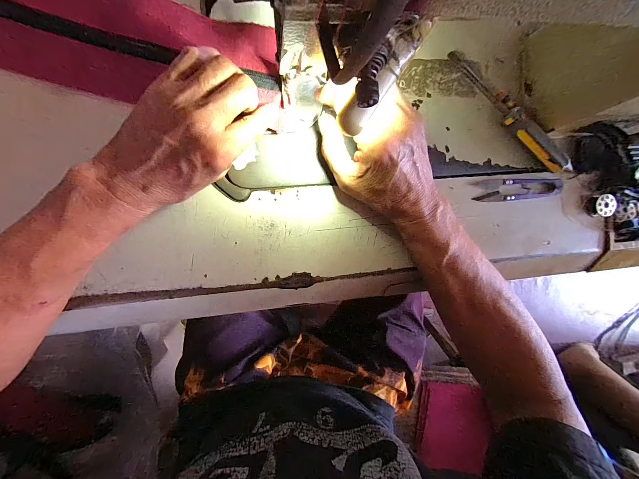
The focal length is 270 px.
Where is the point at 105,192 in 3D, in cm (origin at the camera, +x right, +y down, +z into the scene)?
(-15.1, -3.3, 19.1)

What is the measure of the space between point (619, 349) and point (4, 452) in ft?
7.106

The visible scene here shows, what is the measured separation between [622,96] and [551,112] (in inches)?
2.20

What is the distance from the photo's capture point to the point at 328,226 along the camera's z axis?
0.272 metres

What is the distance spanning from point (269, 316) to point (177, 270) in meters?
0.219

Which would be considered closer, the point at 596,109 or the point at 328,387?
the point at 596,109

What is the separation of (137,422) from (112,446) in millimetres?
60

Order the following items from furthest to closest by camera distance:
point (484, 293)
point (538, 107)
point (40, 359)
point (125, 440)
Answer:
point (125, 440) → point (40, 359) → point (538, 107) → point (484, 293)

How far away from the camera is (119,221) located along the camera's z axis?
20.1 centimetres

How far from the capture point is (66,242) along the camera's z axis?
18.8 cm

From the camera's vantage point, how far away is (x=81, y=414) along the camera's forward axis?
0.596 metres

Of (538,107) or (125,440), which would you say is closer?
(538,107)

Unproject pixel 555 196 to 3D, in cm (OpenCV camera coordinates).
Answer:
(26.1, -4.7, 30.0)

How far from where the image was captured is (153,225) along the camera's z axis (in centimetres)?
24.4

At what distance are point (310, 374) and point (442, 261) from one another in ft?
1.013

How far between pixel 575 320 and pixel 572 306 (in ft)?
0.246

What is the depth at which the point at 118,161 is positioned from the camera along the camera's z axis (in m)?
0.190

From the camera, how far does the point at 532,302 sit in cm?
122.8

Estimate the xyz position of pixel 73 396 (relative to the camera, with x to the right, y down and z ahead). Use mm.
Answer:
(-534, 341, 590)

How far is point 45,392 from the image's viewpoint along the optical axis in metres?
0.561

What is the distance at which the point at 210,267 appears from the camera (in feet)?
0.840

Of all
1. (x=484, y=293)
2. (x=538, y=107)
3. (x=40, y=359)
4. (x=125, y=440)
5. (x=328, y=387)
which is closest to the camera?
(x=484, y=293)
